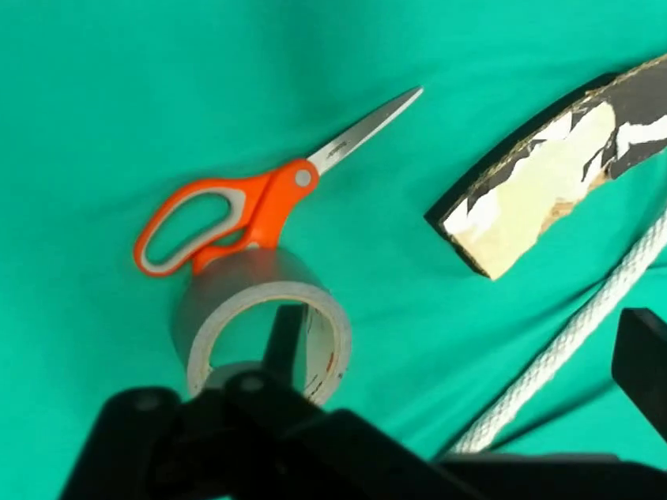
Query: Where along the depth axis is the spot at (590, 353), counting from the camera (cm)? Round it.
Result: Depth: 47 cm.
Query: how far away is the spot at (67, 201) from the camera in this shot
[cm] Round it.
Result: It's roughly 32 cm from the lens.
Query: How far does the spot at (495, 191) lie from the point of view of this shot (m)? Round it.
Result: Looks like 0.39 m.
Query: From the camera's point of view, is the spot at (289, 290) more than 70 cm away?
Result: no
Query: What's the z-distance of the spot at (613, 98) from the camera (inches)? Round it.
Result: I'd estimate 16 in.
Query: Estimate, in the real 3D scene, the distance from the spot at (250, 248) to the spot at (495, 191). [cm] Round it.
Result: roughly 17 cm
